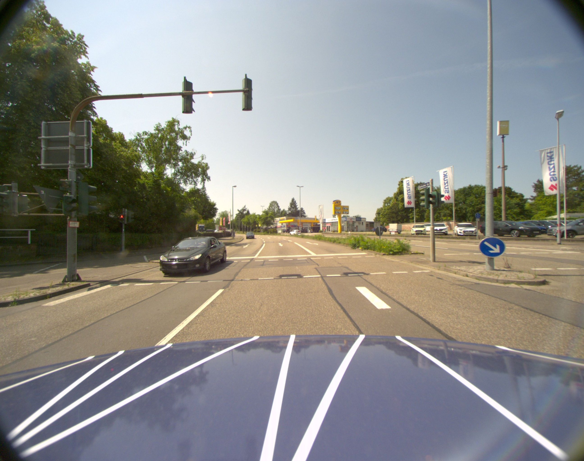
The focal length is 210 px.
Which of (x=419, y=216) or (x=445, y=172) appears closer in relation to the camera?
(x=445, y=172)

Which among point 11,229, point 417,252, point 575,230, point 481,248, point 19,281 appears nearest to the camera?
point 481,248

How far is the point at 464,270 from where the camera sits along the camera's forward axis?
7450mm

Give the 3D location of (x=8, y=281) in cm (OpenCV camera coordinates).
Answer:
(-1090, 185, 785)

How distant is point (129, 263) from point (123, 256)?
4503 millimetres

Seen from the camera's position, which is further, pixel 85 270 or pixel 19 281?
pixel 85 270

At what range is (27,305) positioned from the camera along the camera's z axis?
4.93 meters

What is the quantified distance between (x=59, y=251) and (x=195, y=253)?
14082 mm

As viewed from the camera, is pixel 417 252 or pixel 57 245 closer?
pixel 417 252

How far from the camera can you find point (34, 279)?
8032 mm

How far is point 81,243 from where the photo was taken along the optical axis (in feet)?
49.9

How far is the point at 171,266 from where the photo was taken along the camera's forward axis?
7.22 m

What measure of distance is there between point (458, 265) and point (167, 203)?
23033mm

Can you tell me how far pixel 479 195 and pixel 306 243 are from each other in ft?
296

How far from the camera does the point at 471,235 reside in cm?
2220

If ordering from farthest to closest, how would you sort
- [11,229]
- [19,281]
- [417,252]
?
[11,229] > [417,252] > [19,281]

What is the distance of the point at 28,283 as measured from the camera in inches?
285

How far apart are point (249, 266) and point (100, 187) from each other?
16370 mm

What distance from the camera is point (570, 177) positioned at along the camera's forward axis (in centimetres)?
5913

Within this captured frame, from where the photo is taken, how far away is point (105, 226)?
53.2 feet

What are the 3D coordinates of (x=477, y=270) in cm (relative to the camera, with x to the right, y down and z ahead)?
(642, 131, 715)

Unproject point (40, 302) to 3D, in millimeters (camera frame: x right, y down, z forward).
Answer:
(-6309, 1749, 5128)

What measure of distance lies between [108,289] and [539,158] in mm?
30656
